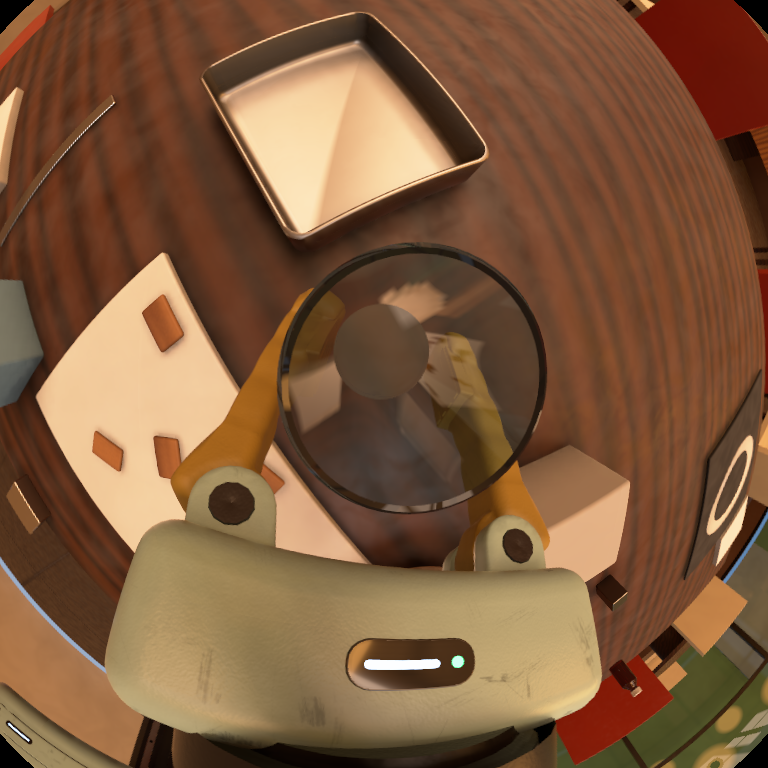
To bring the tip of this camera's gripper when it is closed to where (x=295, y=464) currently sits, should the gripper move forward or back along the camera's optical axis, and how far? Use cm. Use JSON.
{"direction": "forward", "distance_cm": 5.4}

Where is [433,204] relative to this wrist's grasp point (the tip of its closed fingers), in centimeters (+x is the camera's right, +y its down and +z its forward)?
(2.9, -8.9, 3.3)

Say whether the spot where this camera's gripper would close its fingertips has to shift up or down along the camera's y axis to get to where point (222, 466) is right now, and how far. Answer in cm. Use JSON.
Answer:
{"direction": "down", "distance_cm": 3.7}

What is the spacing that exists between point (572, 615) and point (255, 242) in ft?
0.674

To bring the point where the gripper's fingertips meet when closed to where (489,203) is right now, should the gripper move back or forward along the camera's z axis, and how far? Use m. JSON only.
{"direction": "forward", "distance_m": 0.036}

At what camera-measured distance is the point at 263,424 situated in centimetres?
7.3

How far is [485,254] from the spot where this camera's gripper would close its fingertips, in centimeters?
9.7

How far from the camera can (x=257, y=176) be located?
0.121 m

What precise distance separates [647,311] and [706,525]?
465 millimetres

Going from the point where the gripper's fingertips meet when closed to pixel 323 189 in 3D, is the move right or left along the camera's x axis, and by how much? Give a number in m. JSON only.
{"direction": "left", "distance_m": 0.036}

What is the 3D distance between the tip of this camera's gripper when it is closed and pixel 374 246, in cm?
6.9

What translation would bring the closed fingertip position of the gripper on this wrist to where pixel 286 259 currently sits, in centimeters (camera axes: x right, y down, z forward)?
(-5.6, -5.2, 2.9)

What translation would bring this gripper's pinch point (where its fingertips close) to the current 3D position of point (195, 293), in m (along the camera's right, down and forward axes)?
(-0.114, -0.035, 0.025)

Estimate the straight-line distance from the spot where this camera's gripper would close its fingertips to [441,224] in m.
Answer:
0.091

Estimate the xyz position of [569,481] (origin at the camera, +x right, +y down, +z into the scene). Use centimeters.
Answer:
(12.0, 6.3, 17.1)

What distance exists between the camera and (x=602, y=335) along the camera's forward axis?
0.199 metres

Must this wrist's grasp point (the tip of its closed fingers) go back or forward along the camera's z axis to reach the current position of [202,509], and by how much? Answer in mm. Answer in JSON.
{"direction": "back", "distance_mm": 86}

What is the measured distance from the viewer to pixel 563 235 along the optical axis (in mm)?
180

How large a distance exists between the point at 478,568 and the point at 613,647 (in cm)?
74.2

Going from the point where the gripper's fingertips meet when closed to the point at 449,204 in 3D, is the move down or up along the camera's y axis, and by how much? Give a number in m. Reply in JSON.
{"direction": "up", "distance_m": 0.091}
